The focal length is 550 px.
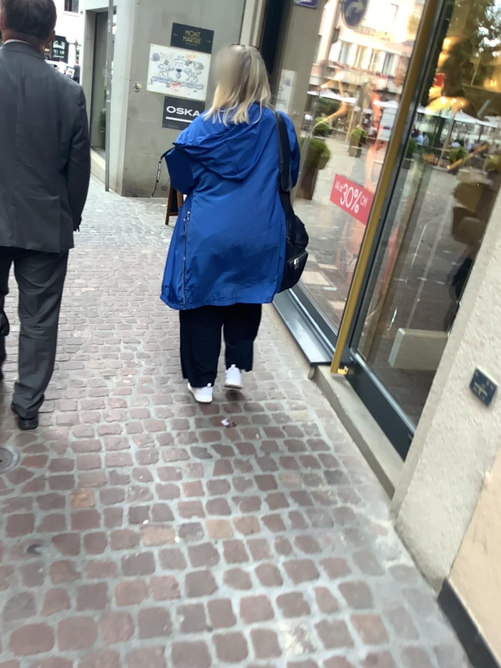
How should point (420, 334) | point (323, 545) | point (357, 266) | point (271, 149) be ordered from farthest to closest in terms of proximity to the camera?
point (420, 334), point (357, 266), point (271, 149), point (323, 545)

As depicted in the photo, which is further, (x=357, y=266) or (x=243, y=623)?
(x=357, y=266)

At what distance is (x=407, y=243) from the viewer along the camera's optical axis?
110 inches

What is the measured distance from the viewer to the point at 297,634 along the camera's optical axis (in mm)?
1569

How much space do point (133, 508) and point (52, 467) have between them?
0.40 metres

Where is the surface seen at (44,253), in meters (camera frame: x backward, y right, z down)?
(-2.16, -0.80, -0.29)

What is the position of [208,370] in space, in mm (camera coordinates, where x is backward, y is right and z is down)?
(-2770, -205, 220)

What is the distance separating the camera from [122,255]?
4848mm

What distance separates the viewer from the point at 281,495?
6.98 feet

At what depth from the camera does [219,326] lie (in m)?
2.62

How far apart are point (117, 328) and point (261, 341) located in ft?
3.00

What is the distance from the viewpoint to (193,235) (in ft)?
7.58

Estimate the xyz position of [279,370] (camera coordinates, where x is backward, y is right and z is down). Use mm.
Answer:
(-3191, 171, 253)

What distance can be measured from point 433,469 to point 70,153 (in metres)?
1.71

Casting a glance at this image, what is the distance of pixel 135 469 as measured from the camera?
2.19 metres

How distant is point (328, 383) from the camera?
298 cm

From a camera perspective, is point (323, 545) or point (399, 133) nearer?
point (323, 545)

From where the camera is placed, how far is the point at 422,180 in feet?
8.66

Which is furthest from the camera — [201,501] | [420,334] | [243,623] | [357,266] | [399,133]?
[420,334]

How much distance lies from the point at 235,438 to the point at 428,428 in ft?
3.01

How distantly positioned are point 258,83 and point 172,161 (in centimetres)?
48

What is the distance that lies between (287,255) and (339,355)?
0.80 m

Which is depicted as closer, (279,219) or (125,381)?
(279,219)
